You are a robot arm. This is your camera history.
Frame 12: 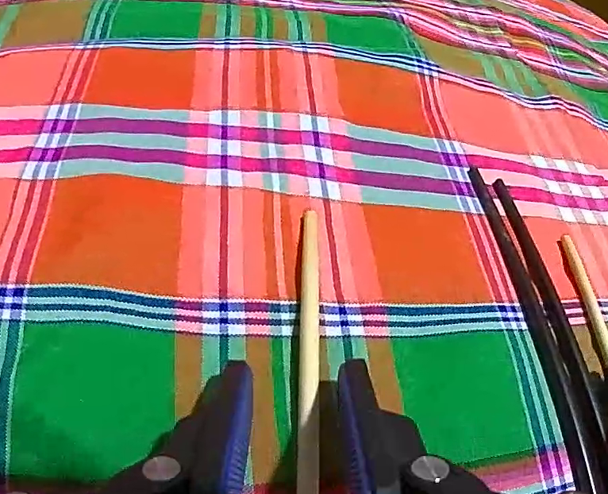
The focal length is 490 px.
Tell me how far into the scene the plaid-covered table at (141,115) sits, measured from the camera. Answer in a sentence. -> From the viewpoint of this photo, the plaid-covered table at (141,115) is 17.3 cm away.
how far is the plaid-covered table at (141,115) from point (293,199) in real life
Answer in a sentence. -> As the crow flies, point (293,199) to the plaid-covered table at (141,115) is 6.7 cm.
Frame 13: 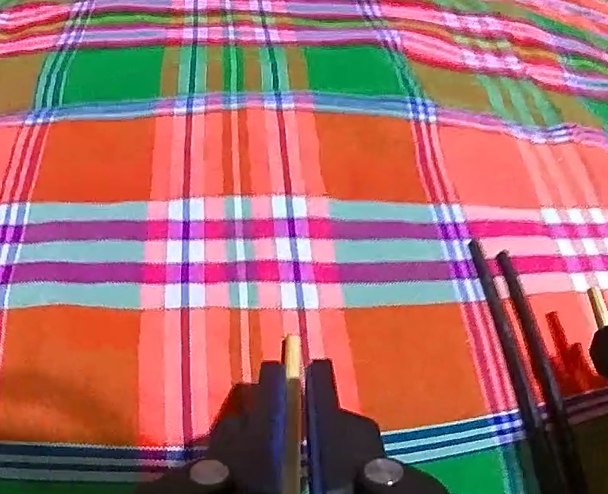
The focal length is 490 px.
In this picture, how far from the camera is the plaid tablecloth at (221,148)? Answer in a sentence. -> The distance between the camera and the plaid tablecloth at (221,148) comes out to 17.9 cm.
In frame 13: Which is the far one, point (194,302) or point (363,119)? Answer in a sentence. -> Comparing how far point (194,302) and point (363,119) are from the camera, the farther is point (363,119).
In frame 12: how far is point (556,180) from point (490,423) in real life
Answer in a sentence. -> The real-world distance between point (490,423) and point (556,180) is approximately 13.4 cm.
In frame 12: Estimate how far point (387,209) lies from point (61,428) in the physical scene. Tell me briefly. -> Going straight from point (61,428) to point (387,209) covers 12.8 cm.
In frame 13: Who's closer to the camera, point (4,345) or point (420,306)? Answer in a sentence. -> Between point (420,306) and point (4,345), the nearer to the camera turns out to be point (4,345).
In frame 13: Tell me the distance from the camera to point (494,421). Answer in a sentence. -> As far as I can tell, point (494,421) is 14.0 cm from the camera.
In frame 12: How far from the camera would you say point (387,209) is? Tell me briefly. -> The distance between the lens and point (387,209) is 17.4 cm.
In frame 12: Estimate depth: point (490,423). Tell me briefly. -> Point (490,423) appears at a camera distance of 13.2 cm.
